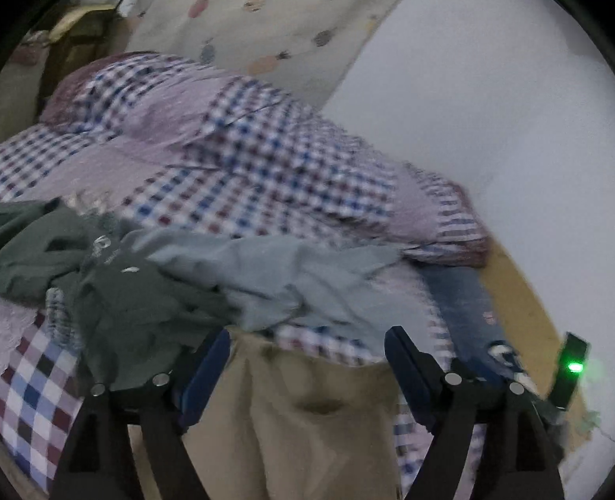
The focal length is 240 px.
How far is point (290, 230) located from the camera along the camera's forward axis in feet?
2.057

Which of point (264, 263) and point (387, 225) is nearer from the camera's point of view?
point (264, 263)

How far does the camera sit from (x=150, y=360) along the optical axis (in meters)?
0.210

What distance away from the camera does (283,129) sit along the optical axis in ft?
2.128

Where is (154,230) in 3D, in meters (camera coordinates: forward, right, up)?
(0.338, -0.248, 0.036)

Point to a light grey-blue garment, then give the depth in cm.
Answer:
[279, 276], 39.5 cm

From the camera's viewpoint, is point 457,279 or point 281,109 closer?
point 281,109

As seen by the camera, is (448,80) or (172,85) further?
(448,80)

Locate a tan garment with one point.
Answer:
[310,426]

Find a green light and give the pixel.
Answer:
(576, 367)

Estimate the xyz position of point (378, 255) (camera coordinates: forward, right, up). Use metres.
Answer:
(0.793, 0.238, -0.018)

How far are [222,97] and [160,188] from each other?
317 millimetres

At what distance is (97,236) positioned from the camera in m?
0.205

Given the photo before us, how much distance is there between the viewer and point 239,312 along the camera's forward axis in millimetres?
335

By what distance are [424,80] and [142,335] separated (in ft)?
4.460

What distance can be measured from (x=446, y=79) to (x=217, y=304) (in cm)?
136.3

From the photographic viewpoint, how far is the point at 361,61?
0.835 meters

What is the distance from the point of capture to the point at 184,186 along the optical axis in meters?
0.513

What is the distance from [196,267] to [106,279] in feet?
0.469

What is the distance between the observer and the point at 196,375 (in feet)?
0.225
